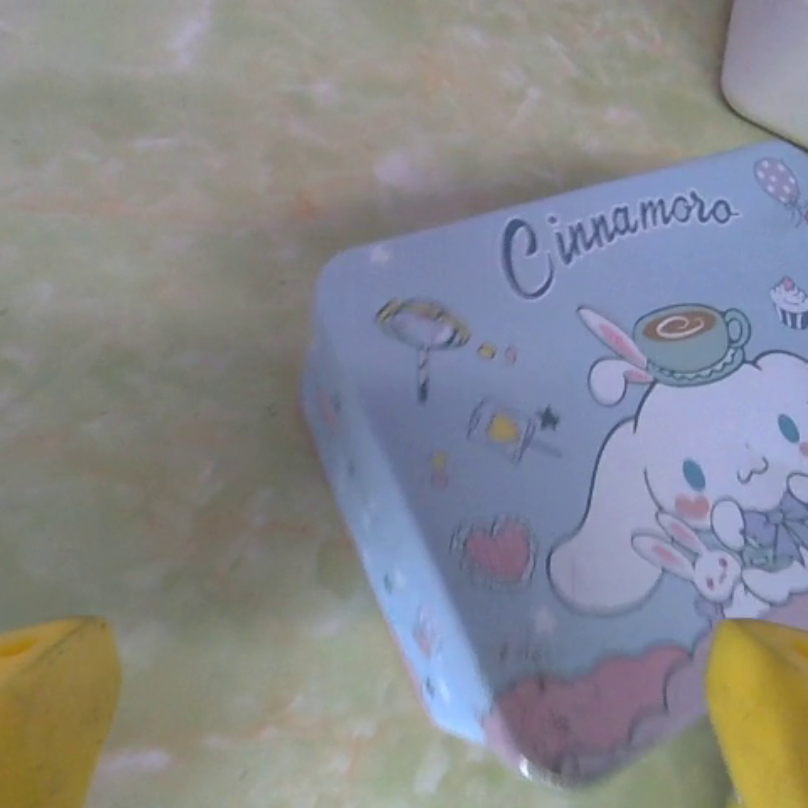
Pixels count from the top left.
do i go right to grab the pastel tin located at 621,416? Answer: yes
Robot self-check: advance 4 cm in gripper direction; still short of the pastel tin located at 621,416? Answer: yes
